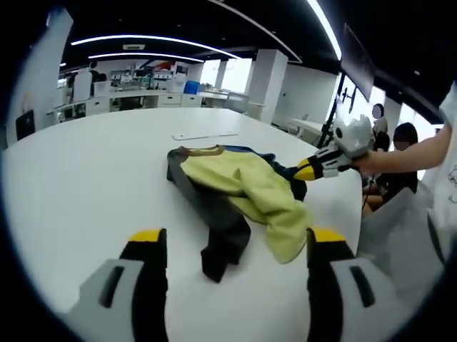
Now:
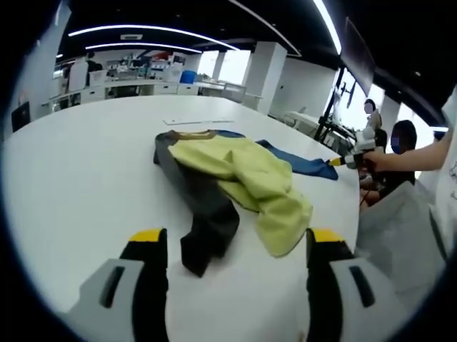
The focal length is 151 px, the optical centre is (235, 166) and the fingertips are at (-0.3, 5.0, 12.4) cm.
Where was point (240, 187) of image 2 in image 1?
[249, 202]
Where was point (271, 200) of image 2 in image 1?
[277, 214]
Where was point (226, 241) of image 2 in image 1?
[239, 251]
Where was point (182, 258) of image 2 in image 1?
[203, 268]
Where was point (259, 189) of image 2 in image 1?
[266, 204]
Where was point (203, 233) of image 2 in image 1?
[220, 246]
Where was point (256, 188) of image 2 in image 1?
[263, 203]
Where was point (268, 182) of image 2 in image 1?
[274, 196]
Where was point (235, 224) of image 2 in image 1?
[246, 236]
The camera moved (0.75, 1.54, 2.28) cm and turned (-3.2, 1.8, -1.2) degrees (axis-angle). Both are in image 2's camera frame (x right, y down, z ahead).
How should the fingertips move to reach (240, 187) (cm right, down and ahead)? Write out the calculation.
Same point in image 1: (249, 202)
Lens distortion: small
With the camera's turn undone = (249, 202) rotated by (3.2, -1.8, 1.2) degrees = (243, 193)
Disparity in y = 193 - 187 = 6 px, too small to triangulate
Depth by eye: about 24.3 cm
Right of the camera = (x - centre x) * depth / focal length = (240 - 235) * 24.3 / 151 = 0.8 cm
Down from the camera = (y - centre y) * depth / focal length = (187 - 166) * 24.3 / 151 = 3.4 cm
From the fingertips = (right, down, depth) - fingertips = (0.8, 3.4, 24.3) - (-0.3, 5.0, 12.4) = (1.1, -1.6, 11.9) cm
Would closing now pinch that exact spot? no
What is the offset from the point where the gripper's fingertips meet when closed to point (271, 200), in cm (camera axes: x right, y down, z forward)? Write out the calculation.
Same point in image 1: (277, 214)
Lens distortion: small
With the camera's turn undone = (277, 214) rotated by (3.2, -1.8, 1.2) degrees = (270, 205)
Disparity in y = 205 - 200 = 5 px, too small to triangulate
Depth by eye: about 19.3 cm
Right of the camera: about 4.9 cm
Down from the camera: about 4.5 cm
From the fingertips = (right, down, depth) - fingertips = (4.9, 4.5, 19.3) - (-0.3, 5.0, 12.4) = (5.2, -0.5, 6.9) cm
Would closing now pinch that exact spot? no
